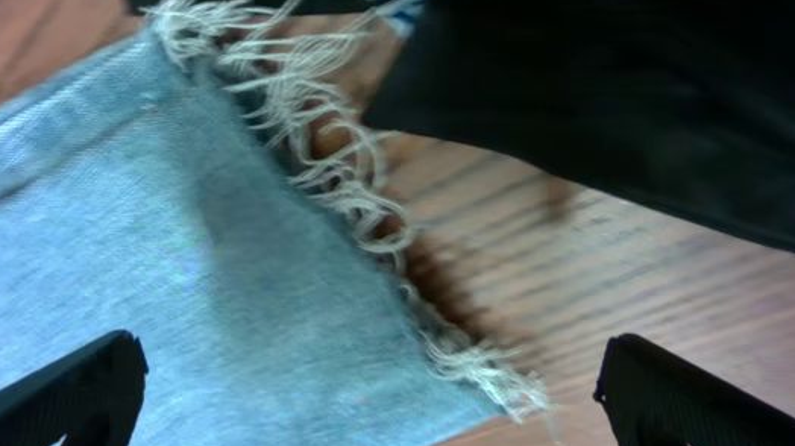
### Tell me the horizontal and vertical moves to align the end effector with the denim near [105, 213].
7.4 centimeters to the left and 0.6 centimeters up

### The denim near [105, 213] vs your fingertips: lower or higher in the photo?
higher

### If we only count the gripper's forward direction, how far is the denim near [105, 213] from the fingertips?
4.7 centimeters

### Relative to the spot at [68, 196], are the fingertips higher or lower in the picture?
lower

